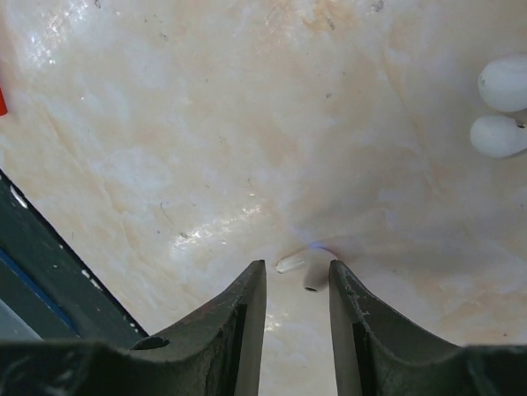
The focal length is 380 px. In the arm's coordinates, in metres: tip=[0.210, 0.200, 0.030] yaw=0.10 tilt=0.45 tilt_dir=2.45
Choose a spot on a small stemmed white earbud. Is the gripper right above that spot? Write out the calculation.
Small stemmed white earbud: at (314, 258)
Where the gripper would land: (312, 241)
Error right in the picture ≈ 0.001 m
Error up in the picture ≈ -0.009 m
Picture right, in the arm's axes = (cos(yaw), sin(yaw)) = (cos(0.10), sin(0.10)) = (0.995, 0.100)
Picture up, in the arm's axes = (-sin(yaw), cos(yaw)) = (-0.100, 0.995)
Move = error right × picture right + error up × picture up = 0.001 × (0.995, 0.100) + (-0.009) × (-0.100, 0.995) = (0.002, -0.009) m
Goal = tip + move = (0.210, 0.200) + (0.002, -0.009) = (0.212, 0.191) m
Length of the move = √(0.002² + (-0.009)²) = 0.009 m
Lined up (within 0.02 m)? 0.009 < 0.02, so yes
